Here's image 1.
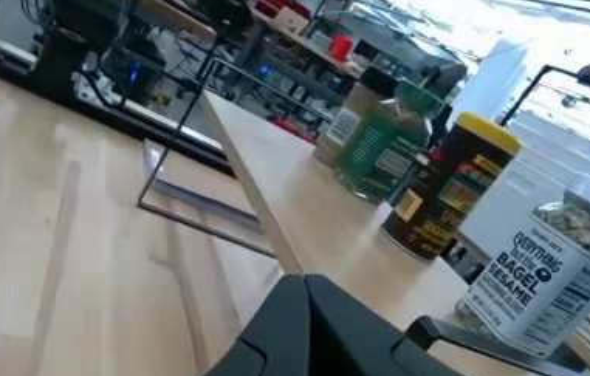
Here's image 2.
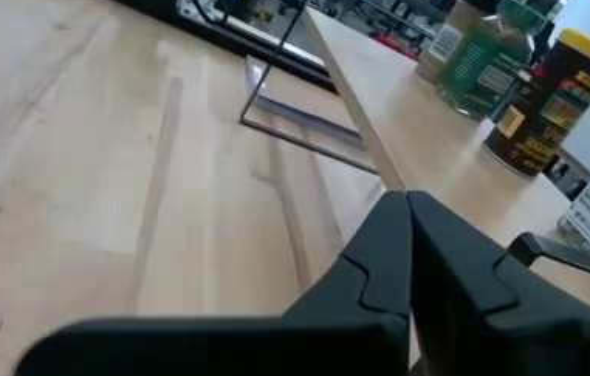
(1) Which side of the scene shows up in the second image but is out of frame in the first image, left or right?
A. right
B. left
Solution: B. left
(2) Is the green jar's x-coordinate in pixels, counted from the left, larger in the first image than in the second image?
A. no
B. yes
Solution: A. no
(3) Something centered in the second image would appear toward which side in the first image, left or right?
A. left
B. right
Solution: A. left
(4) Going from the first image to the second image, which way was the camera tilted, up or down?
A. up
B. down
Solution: B. down
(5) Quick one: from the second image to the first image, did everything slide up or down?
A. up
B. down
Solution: B. down
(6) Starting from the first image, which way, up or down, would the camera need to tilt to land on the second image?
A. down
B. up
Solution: A. down
